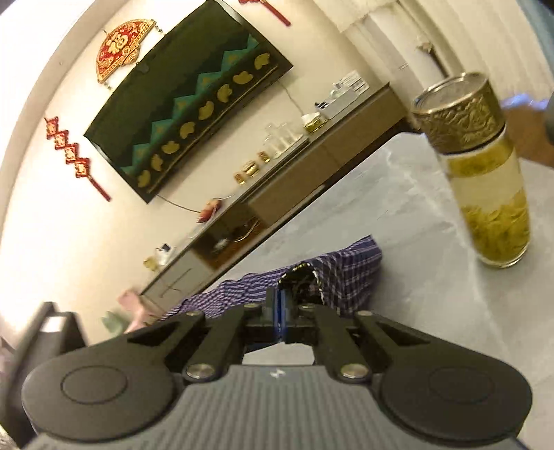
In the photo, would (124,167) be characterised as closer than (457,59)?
No

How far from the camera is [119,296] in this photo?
7.273 ft

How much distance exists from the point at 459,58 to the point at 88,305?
3953mm

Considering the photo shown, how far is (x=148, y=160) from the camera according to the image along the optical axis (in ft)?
5.691

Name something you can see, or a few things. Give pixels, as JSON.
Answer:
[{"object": "table", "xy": [397, 214]}, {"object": "glass bottle", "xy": [485, 193]}, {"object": "garment", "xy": [349, 273]}]

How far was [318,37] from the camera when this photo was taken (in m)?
1.582

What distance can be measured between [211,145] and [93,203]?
1.217 meters

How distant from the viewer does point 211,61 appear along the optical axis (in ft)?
5.035

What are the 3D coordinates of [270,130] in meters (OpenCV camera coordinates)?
(-0.047, -0.676, 1.771)

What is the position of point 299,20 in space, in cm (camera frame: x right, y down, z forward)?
(15.9, -157.2, 152.2)

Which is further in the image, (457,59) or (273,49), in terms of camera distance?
(273,49)

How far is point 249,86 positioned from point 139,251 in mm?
1641

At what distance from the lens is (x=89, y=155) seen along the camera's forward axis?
5.769 ft

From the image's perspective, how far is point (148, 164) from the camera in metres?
1.743

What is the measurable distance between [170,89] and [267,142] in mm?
829

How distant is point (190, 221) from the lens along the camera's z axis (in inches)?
79.48

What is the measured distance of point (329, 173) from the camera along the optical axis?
1594 mm

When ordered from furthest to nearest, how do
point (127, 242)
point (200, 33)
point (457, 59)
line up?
point (127, 242) → point (200, 33) → point (457, 59)
